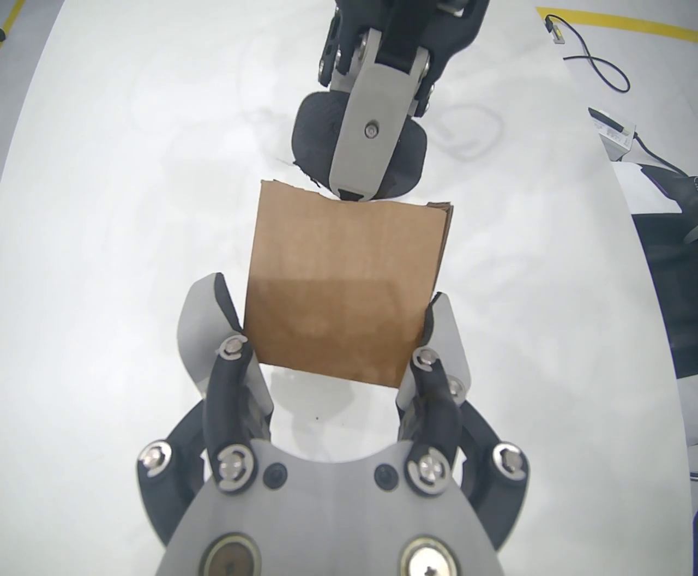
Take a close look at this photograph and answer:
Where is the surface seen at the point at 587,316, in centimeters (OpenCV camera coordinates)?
(20.2, 1.9, 19.7)

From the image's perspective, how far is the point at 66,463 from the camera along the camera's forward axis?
0.17 m

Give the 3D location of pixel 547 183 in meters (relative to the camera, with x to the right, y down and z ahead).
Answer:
(0.190, -0.097, 0.222)

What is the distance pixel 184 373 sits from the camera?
0.19m

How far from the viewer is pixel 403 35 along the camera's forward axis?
68 mm

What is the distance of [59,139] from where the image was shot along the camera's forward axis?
23.5cm

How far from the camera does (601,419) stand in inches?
7.08

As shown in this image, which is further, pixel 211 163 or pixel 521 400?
pixel 211 163

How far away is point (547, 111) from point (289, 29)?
0.27 m

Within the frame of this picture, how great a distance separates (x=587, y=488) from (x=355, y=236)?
0.25 m

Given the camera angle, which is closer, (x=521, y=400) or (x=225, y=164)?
(x=521, y=400)

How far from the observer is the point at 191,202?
217 mm

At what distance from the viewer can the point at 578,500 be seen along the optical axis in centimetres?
16.7

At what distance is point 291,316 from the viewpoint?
107 mm

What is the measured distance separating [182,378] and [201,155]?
0.621 feet

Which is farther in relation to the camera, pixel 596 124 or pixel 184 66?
pixel 596 124

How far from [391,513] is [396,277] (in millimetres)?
77

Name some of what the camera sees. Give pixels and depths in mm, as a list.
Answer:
- carton [350, 256]: 109 mm
